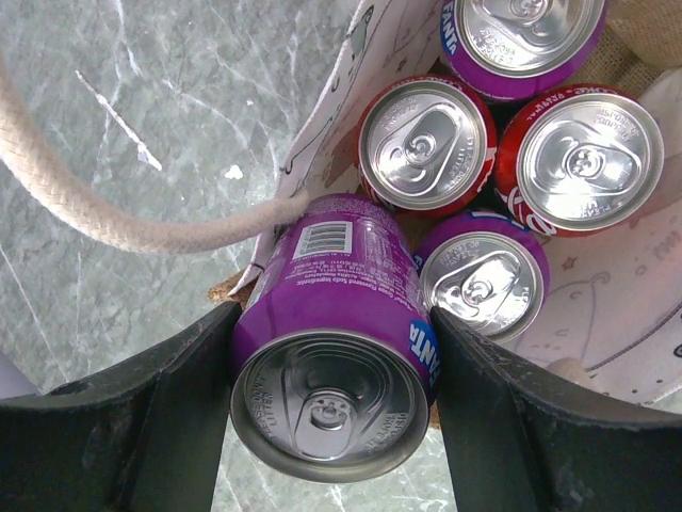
nearer the camera? pixel (599, 54) or pixel (182, 266)
Reply in plain English.
Answer:
Between pixel (599, 54) and pixel (182, 266), the one more in the foreground is pixel (599, 54).
Order pixel (351, 46) and pixel (619, 292) by distance to the camera: which is closest? Reply in plain English.
Answer:
Between pixel (351, 46) and pixel (619, 292), the one closer to the camera is pixel (351, 46).
How far does pixel (151, 267) sit from pixel (99, 77) in cm? Reply in plain English.
Answer:
The vector from pixel (99, 77) to pixel (151, 267) has a length of 16 centimetres.
what is distance between pixel (599, 54) and pixel (619, 292)
Give it in cm. Reply in plain English.
Answer:
In the real scene, pixel (599, 54) and pixel (619, 292) are separated by 15 centimetres, point to point.
Work out whether pixel (292, 332) or pixel (151, 267) is the more distant one. Reply in plain English.
Answer:
From the camera's viewpoint, the farther of pixel (292, 332) and pixel (151, 267) is pixel (151, 267).
Estimate how far from the lens pixel (99, 77) is. Give it in cm. Reply in plain English.
Answer:
From the look of it, pixel (99, 77) is 33 centimetres from the camera.
